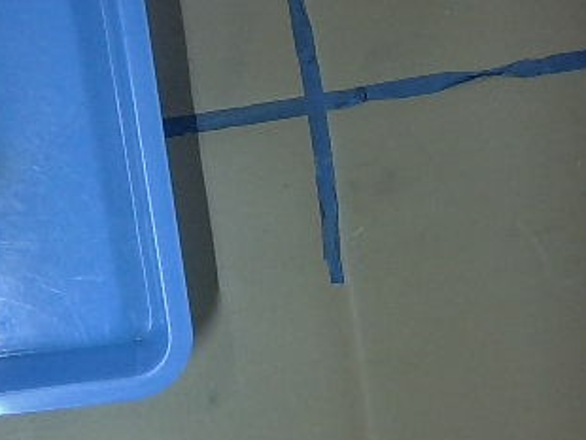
Could you estimate how far pixel (189, 289) is from the camera?
A. 49 cm B. 26 cm C. 14 cm
A
Where along the depth axis is pixel (197, 19), counting from the camera?
A. 45 cm B. 98 cm C. 470 cm D. 215 cm
A
What is the distance between pixel (197, 19) and pixel (465, 114), measured point to point?
A. 25 cm B. 15 cm
B
how far away is pixel (8, 410) from the camera in this shot
A. 74 cm B. 47 cm
B
How far is it from pixel (189, 289) over to pixel (475, 374)?
A. 17 cm B. 9 cm C. 5 cm
A
